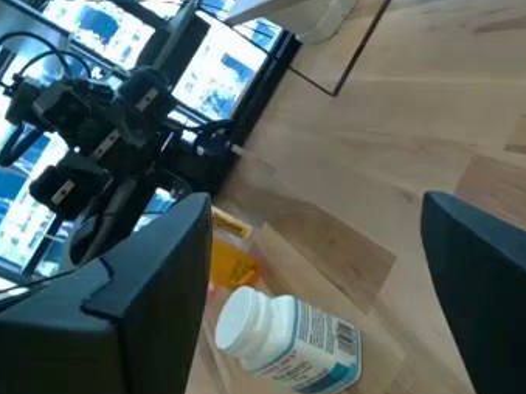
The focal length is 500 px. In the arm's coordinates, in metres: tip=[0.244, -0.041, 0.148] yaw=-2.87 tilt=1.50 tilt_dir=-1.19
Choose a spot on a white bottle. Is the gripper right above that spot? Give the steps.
White bottle: at (292, 343)
Going straight down, the gripper lands: right of the image
Gap right in the image ≈ -0.150 m
Gap up in the image ≈ 0.112 m
Image right, in the arm's axes = (cos(yaw), sin(yaw)) = (cos(-2.87), sin(-2.87)) = (-0.963, -0.268)
Image up, in the arm's axes = (-sin(yaw), cos(yaw)) = (0.268, -0.963)
Move = gap right * image right + gap up * image up = -0.150 * (-0.963, -0.268) + 0.112 * (0.268, -0.963) = (0.174, -0.068) m
New position = tip + move = (0.244, -0.041) + (0.174, -0.068) = (0.418, -0.109) m
Distance to move = sqrt(0.174^2 + (-0.068)^2) = 0.187 m
Lined up (within 0.02 m)? 0.187 >= 0.02, so no
